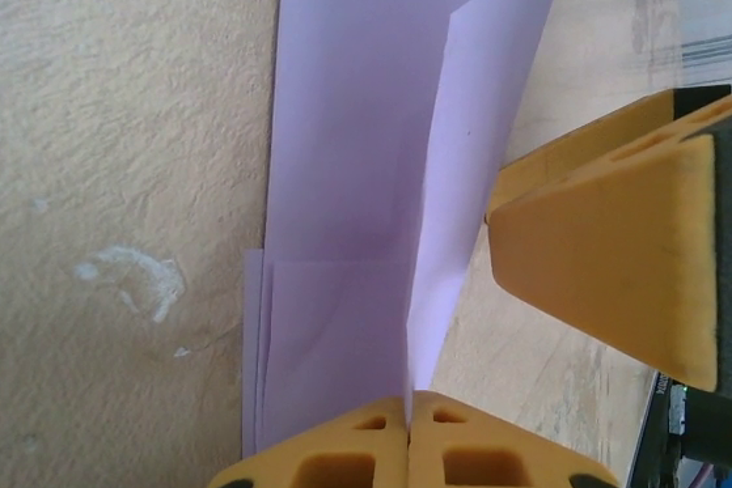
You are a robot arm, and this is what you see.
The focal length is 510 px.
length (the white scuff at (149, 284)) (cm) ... 1.3
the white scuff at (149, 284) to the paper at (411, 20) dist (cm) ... 8.8
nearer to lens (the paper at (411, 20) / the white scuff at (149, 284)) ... white scuff
